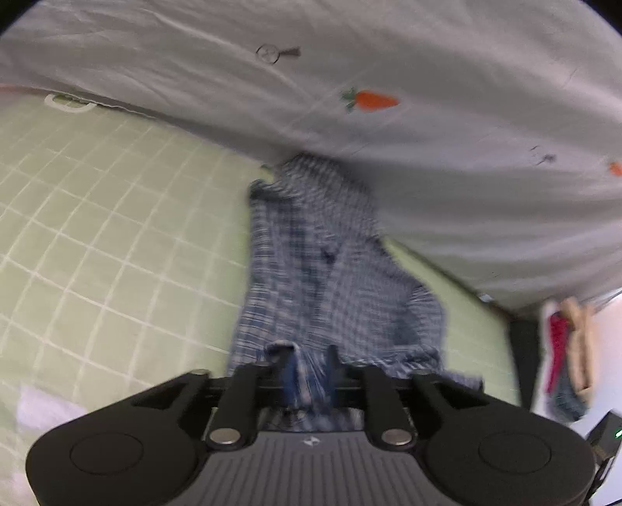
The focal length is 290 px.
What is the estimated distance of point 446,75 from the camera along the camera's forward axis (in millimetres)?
265

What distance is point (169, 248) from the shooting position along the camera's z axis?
249 millimetres

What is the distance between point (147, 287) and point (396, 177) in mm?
353

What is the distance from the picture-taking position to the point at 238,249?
0.294 m

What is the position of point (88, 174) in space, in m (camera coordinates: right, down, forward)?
(-0.230, -0.114, 0.229)

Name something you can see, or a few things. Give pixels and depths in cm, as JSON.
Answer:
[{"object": "white grid", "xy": [101, 241], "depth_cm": 21.2}, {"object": "blue-and-white checked shirt", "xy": [323, 280], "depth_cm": 28.6}]

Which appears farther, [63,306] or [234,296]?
[234,296]

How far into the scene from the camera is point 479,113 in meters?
0.295

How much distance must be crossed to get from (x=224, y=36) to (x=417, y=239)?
0.431 meters

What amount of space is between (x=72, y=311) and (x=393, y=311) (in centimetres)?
35.2

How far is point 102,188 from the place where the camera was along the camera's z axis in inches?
9.18

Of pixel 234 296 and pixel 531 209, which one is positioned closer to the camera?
pixel 234 296

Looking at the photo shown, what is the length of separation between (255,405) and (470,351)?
1.650 feet

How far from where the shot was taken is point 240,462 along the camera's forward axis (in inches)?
2.04

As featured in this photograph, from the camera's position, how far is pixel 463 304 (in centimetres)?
53.7

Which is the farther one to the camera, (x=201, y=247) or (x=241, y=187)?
(x=241, y=187)

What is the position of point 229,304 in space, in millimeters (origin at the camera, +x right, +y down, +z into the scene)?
(-70, 17, 258)

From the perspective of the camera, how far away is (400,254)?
0.478 m
